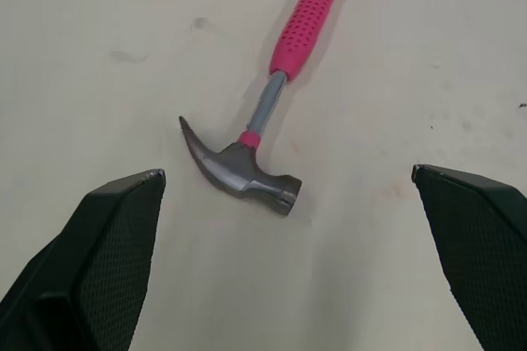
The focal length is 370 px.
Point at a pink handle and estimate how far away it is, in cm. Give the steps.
Position in the image: (299, 38)
Edges: (294, 10), (322, 24)
Span in pixels = √((322 − 294)² + (24 − 10)²) = 31 px
Actual span ≈ 2.0 cm
Distance from the camera = focal length × actual span ÷ span in pixels = 370 × 2.0 ÷ 31 = 23.9 cm
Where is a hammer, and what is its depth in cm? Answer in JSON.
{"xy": [231, 169], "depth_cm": 19.2}
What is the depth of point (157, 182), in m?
0.098
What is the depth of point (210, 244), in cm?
18.1
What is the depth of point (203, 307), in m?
0.163
